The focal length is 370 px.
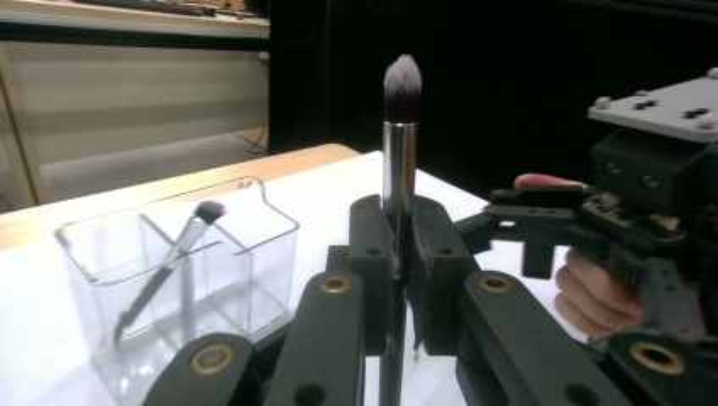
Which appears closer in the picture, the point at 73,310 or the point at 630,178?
the point at 630,178

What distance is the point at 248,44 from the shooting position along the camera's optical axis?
1188 mm

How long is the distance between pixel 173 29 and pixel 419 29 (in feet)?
2.78

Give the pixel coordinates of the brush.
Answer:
[400, 127]

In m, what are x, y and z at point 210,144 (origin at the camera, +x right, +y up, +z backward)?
(-0.817, 0.323, -2.016)

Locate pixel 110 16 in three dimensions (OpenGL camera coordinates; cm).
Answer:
(-78.2, 58.9, -114.6)

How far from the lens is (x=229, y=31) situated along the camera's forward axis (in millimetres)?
1466

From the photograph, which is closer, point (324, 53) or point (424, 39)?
point (424, 39)

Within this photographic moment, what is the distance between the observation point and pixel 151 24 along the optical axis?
1.23 metres

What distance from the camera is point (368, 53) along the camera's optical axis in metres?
1.38

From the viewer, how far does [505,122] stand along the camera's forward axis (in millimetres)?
1093

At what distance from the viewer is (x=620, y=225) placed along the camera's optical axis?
0.18m

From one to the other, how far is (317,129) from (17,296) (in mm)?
1335

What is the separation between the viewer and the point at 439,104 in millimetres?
1224

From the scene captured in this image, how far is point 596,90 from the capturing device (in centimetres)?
92.1

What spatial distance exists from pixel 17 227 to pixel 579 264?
0.49 metres

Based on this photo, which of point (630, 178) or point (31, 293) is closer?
point (630, 178)

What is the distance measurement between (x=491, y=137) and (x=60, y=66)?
135.8 centimetres
